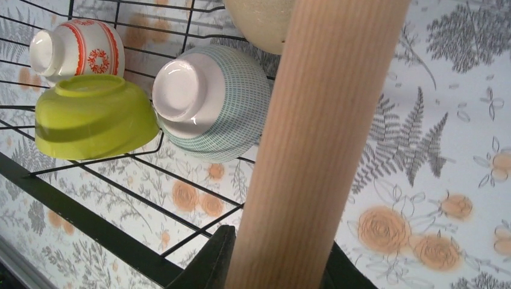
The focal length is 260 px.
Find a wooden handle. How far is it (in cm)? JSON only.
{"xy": [343, 33], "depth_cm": 4.8}
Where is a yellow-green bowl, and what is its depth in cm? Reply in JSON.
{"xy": [94, 112], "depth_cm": 22.0}
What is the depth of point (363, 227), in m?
0.226
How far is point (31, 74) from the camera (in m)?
0.449
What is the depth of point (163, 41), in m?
0.316
